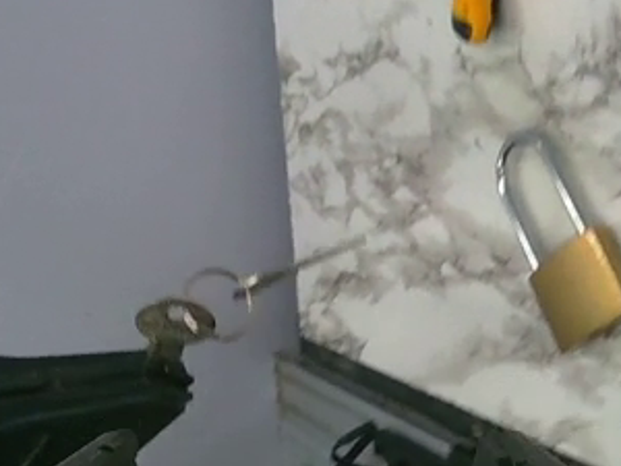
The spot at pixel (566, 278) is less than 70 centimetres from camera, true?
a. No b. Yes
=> b
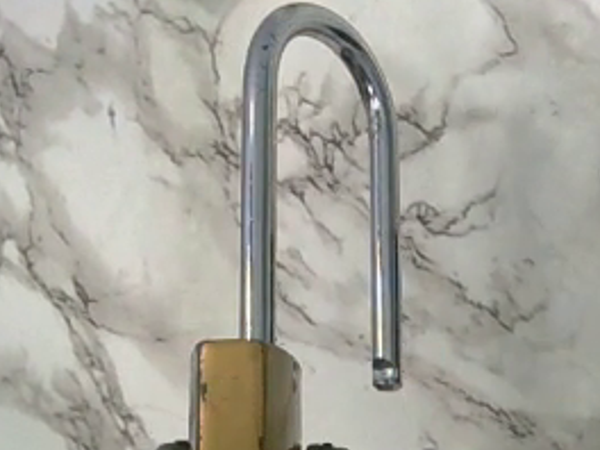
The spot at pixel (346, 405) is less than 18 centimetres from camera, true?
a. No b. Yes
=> a
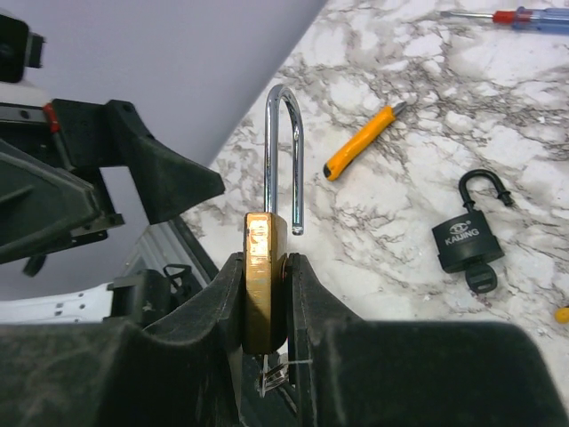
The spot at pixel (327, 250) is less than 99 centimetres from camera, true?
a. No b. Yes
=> b
